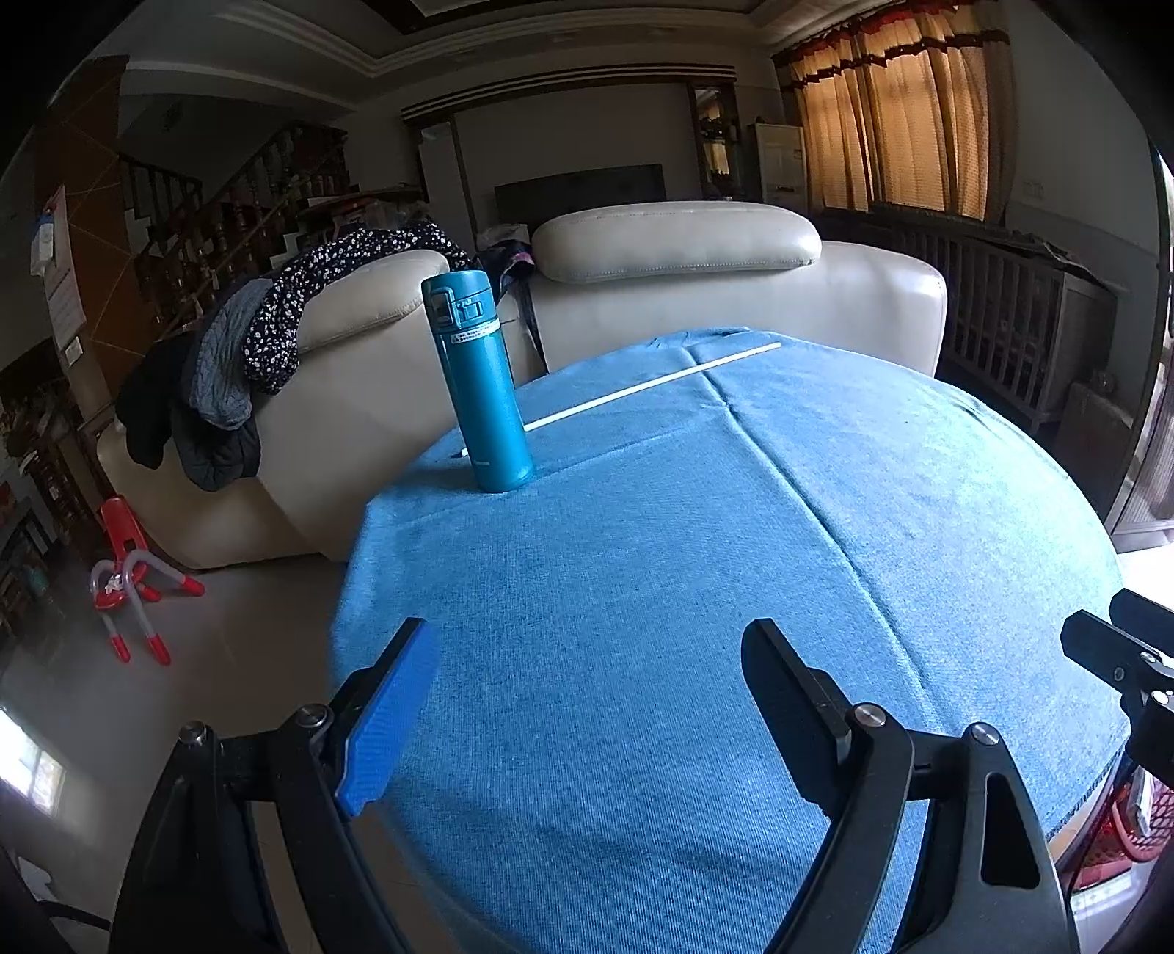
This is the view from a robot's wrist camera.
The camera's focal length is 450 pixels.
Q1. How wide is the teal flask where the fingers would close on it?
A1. approx. 0.060 metres

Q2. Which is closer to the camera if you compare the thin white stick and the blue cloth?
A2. the blue cloth

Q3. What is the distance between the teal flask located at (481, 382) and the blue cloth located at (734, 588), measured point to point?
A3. approx. 0.275 metres

